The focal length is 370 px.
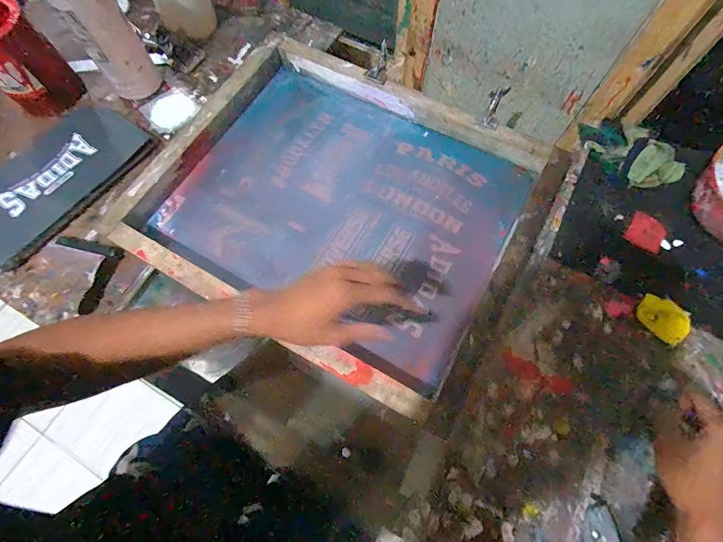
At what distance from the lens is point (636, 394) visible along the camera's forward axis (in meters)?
0.457

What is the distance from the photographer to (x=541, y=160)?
1.846 ft

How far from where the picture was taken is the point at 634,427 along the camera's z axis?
17.46 inches

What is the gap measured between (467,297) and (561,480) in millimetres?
242

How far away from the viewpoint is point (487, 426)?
45.9cm

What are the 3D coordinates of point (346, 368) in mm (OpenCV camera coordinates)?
(-18, 119, 449)

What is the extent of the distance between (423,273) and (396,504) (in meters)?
0.291

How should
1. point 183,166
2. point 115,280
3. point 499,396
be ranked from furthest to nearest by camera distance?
1. point 183,166
2. point 115,280
3. point 499,396

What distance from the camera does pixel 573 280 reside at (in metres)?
0.525

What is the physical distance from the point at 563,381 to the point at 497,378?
0.273 ft

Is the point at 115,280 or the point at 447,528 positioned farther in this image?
the point at 115,280

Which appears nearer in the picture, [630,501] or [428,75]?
[630,501]

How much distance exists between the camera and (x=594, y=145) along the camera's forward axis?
0.588 metres

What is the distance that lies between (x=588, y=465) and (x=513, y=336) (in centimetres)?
16.7

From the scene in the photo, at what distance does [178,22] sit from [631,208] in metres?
0.817

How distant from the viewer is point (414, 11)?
0.636 meters

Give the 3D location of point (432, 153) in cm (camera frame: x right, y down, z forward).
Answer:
(11.9, -19.7, 61.2)

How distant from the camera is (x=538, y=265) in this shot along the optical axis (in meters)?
0.530

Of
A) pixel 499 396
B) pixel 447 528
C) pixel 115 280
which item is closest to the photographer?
pixel 447 528

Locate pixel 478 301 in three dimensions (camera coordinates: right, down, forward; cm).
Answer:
(16.2, 4.2, 50.4)

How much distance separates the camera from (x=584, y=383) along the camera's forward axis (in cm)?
46.7

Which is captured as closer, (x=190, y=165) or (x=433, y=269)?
(x=433, y=269)

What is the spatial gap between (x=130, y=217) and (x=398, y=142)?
0.437 meters
